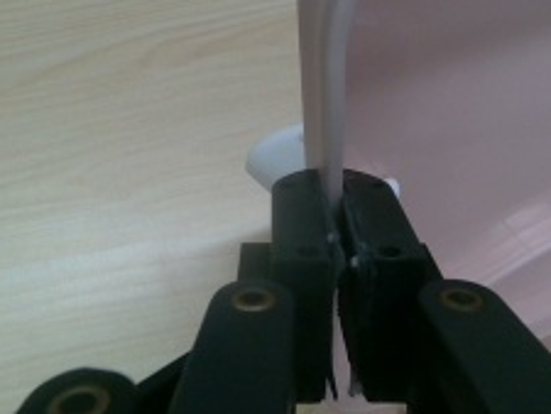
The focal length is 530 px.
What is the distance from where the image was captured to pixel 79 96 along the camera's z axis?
1.018 feet

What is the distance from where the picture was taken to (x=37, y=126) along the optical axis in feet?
1.00

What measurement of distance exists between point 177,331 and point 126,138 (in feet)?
0.38

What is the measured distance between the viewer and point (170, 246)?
301 millimetres

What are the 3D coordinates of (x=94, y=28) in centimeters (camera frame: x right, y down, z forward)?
(-11.1, -10.9, 31.9)

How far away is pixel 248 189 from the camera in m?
0.31

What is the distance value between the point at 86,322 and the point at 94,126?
111 millimetres

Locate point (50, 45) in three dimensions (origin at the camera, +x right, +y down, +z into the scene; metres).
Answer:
(-0.135, -0.097, 0.314)

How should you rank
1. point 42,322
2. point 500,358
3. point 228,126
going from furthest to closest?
point 228,126, point 42,322, point 500,358

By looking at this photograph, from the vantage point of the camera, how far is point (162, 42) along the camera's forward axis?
32.3cm

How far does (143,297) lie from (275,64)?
16.1 centimetres

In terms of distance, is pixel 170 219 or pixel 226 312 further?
pixel 170 219

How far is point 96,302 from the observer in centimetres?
29.0

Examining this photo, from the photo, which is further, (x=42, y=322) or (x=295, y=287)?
(x=42, y=322)

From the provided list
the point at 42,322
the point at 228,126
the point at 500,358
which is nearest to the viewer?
the point at 500,358

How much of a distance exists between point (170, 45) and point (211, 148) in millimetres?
71

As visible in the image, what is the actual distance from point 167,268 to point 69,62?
0.14 meters

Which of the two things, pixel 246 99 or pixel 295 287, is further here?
pixel 246 99

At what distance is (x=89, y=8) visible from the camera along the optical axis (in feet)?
1.05

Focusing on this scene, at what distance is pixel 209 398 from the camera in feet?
0.19

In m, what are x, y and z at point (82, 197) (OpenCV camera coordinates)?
(-0.109, -0.006, 0.300)

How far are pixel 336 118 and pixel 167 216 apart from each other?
0.22 metres

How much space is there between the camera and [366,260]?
0.267ft
